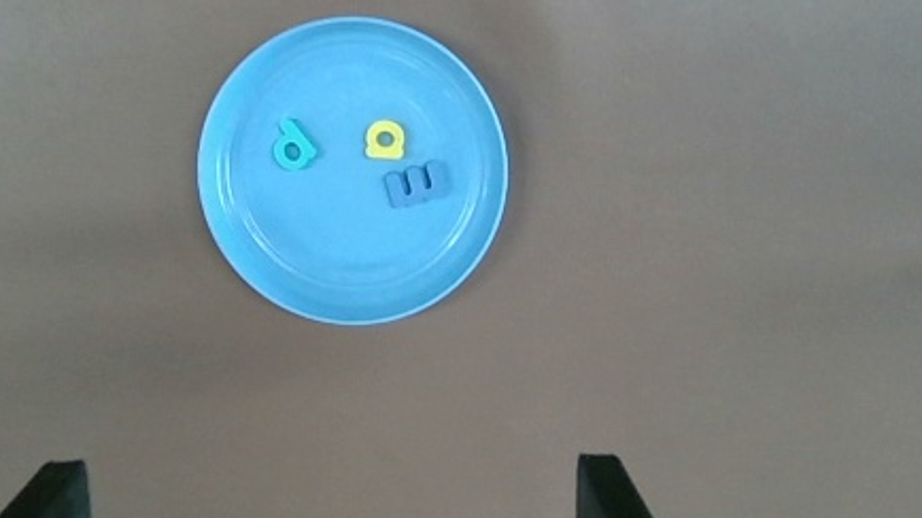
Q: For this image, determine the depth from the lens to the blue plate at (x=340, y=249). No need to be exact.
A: Roughly 55 centimeters from the viewpoint.
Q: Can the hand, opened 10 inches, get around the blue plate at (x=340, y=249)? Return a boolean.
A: True
